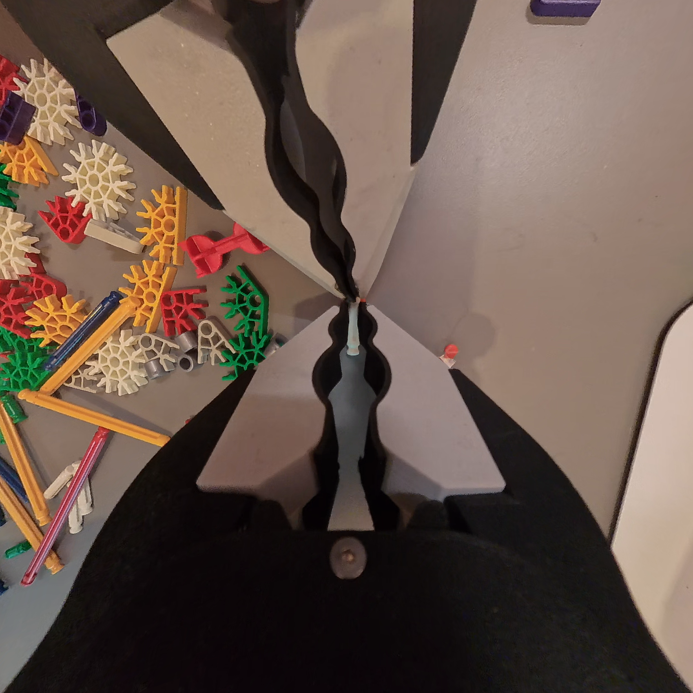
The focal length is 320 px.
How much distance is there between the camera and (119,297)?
0.570 feet

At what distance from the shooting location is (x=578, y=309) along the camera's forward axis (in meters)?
0.137

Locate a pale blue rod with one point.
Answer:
[353,331]

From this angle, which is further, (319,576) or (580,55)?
(580,55)

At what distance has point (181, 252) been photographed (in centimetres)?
16.3

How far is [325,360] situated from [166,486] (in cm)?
5.2

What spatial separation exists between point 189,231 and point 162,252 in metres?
0.017

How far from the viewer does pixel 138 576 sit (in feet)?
0.169

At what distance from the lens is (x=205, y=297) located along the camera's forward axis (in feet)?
0.549

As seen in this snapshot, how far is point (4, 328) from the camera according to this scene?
183 mm

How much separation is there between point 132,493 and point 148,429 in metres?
0.145

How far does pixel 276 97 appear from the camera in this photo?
0.263 ft

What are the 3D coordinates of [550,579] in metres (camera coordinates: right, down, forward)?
(0.031, 0.035, 0.048)

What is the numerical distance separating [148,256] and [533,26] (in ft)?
0.667

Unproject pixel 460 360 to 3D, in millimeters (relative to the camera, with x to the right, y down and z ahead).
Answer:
(54, 6, 150)

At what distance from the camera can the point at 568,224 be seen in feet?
0.434

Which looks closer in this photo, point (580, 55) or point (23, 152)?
point (580, 55)

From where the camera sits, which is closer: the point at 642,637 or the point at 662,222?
the point at 642,637
